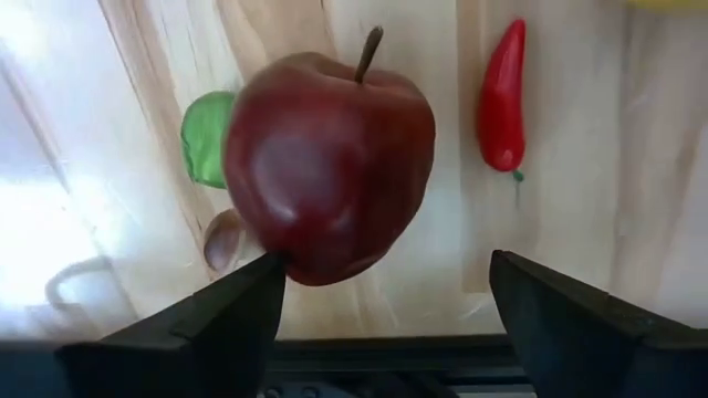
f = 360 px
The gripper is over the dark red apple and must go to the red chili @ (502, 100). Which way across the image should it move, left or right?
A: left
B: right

B

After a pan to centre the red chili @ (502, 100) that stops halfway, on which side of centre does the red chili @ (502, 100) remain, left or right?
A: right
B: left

A

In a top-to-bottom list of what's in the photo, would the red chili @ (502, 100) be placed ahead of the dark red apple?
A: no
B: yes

B

